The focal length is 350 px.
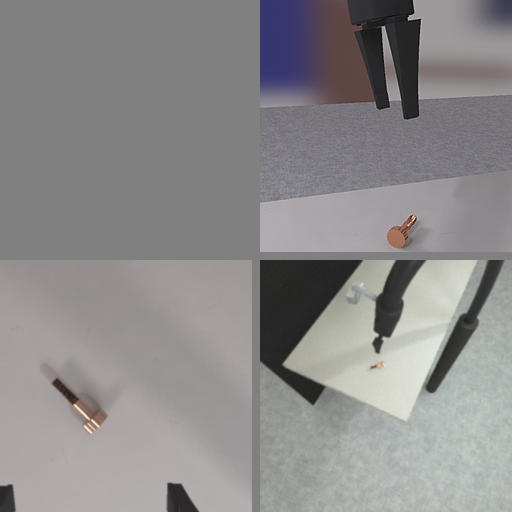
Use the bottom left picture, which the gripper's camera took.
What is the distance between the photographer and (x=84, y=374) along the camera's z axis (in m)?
0.316

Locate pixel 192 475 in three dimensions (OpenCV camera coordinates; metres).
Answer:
(0.064, 0.087, 0.336)

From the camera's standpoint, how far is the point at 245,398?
0.333 m

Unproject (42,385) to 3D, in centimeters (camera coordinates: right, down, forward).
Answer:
(-7.6, 0.0, 31.3)

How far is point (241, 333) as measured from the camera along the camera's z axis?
0.325 m

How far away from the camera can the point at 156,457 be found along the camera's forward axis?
331mm

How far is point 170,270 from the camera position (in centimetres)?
31.2

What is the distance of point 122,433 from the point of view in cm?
32.5

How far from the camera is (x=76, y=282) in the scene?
30.6 centimetres

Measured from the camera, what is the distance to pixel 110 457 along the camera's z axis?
327mm

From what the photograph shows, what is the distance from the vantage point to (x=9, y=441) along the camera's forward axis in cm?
31.6
